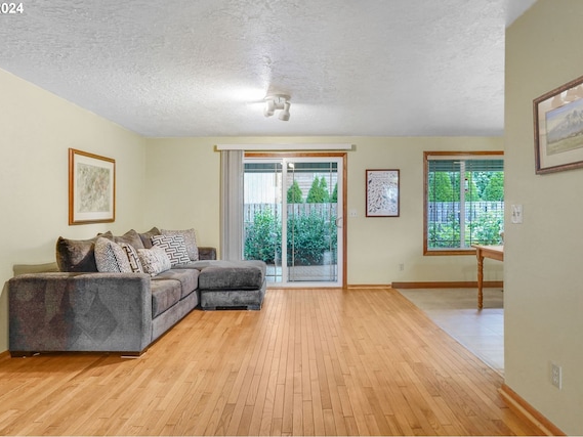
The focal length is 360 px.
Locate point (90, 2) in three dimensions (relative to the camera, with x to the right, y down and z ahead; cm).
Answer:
(-112, -121, 208)

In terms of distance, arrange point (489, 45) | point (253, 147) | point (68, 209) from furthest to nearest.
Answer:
point (253, 147), point (68, 209), point (489, 45)

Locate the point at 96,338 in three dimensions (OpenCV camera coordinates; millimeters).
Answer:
(-1605, 991, 3058)

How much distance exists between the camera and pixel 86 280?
308 cm

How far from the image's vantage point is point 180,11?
216cm

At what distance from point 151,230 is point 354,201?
3067mm

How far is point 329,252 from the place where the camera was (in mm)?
5806

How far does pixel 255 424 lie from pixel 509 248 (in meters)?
1.86

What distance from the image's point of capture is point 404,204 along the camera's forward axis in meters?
5.72

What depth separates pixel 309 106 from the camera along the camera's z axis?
13.4ft

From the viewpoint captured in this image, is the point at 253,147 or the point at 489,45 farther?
the point at 253,147

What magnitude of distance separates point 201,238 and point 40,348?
289 centimetres

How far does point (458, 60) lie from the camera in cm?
279

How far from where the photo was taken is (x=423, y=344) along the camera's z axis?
10.6 feet

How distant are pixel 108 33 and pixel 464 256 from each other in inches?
215

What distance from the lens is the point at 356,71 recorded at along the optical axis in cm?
303

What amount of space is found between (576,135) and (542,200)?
40 centimetres

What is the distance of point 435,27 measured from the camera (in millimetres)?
2287

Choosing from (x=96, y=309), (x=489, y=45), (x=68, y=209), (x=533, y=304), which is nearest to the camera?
(x=533, y=304)

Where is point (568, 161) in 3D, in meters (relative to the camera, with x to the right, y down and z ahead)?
(1.34, -0.28, 1.71)

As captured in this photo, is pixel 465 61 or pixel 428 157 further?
pixel 428 157

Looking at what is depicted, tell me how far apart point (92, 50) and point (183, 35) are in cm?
77

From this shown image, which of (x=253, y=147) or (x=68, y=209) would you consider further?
(x=253, y=147)
